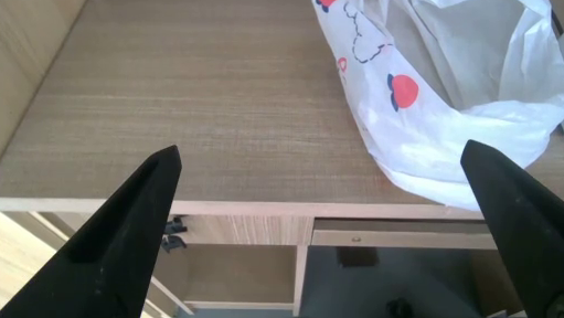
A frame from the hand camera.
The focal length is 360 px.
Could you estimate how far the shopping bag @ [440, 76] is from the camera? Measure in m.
0.395 metres
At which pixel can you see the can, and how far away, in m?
Not in this picture
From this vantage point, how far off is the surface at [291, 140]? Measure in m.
0.356 metres
